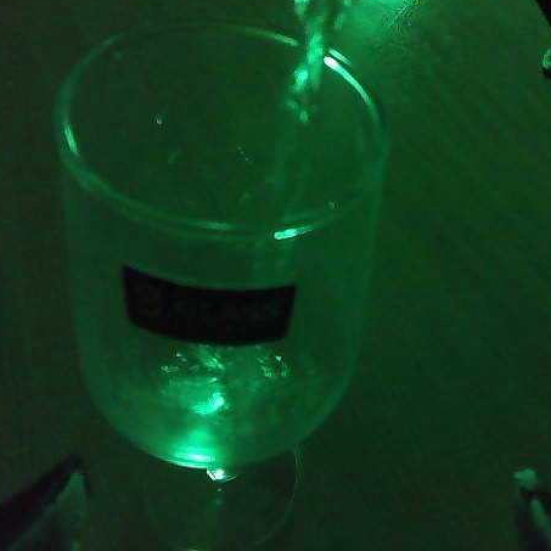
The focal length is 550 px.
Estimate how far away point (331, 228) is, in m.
0.37
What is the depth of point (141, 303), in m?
0.09
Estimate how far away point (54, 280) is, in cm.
32.0
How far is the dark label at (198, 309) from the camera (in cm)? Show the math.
Physical span ~ 2.9 cm
Opposite edges: (126, 302), (291, 319)
Span in the image = sqrt((291 - 126)**2 + (319 - 302)**2) = 166 px
Distance = focal length * physical span / span in the image = 550 * 2.9 / 166 = 9.6 cm
